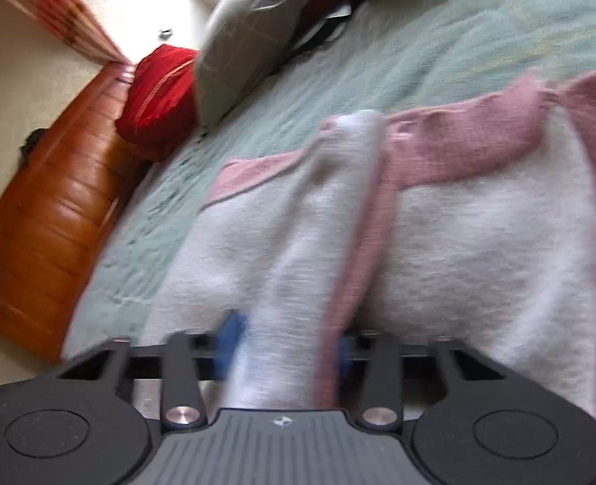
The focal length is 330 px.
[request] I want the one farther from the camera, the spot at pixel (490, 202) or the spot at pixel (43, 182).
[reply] The spot at pixel (43, 182)
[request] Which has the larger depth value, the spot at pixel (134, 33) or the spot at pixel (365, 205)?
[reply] The spot at pixel (134, 33)
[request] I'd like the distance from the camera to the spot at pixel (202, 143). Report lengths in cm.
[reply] About 76.2 centimetres
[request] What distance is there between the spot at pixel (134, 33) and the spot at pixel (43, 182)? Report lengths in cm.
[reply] About 122.1 centimetres
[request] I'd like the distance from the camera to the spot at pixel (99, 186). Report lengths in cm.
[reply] About 130.7 centimetres
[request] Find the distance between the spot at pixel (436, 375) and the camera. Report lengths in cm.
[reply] About 7.5 centimetres
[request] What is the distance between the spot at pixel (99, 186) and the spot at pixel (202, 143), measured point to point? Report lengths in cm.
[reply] About 86.0 centimetres
